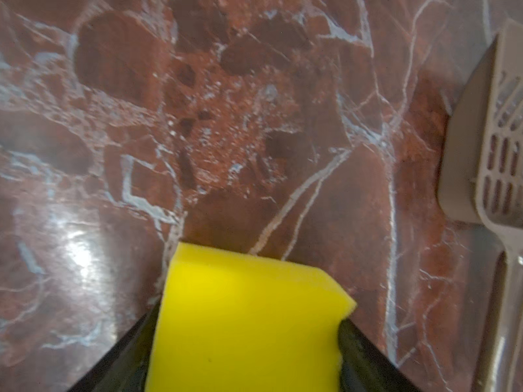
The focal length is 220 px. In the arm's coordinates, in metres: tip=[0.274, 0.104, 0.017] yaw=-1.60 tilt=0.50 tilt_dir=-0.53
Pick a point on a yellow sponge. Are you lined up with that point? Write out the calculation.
Yellow sponge: pixel (252, 313)
Going straight down, the gripper lands at: (241, 322)
Gap right in the picture ≈ -0.001 m
Gap up in the picture ≈ 0.014 m
Picture right, in the arm's axes = (cos(yaw), sin(yaw)) = (cos(-1.60), sin(-1.60)) = (-0.029, -1.000)
Picture up, in the arm's axes = (-sin(yaw), cos(yaw)) = (1.000, -0.029)
Move = gap right × picture right + gap up × picture up = -0.001 × (-0.029, -1.000) + 0.014 × (1.000, -0.029) = (0.014, 0.001) m
Goal = tip + move = (0.274, 0.104) + (0.014, 0.001) = (0.288, 0.105) m
Length of the move = √(0.014² + 0.001²) = 0.014 m
Lined up (within 0.02 m)? 0.014 < 0.02, so yes
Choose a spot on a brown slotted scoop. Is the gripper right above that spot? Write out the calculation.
Brown slotted scoop: pixel (498, 181)
Going straight down, the gripper lands at: (241, 322)
Gap right in the picture ≈ 0.174 m
Gap up in the picture ≈ 0.058 m
Picture right, in the arm's axes = (cos(yaw), sin(yaw)) = (cos(-1.60), sin(-1.60)) = (-0.029, -1.000)
Picture up, in the arm's axes = (-sin(yaw), cos(yaw)) = (1.000, -0.029)
Move = gap right × picture right + gap up × picture up = 0.174 × (-0.029, -1.000) + 0.058 × (1.000, -0.029) = (0.053, -0.176) m
Goal = tip + move = (0.274, 0.104) + (0.053, -0.176) = (0.327, -0.072) m
Length of the move = √(0.053² + (-0.176)²) = 0.184 m
Lined up (within 0.02 m)? 0.184 ≥ 0.02, so no
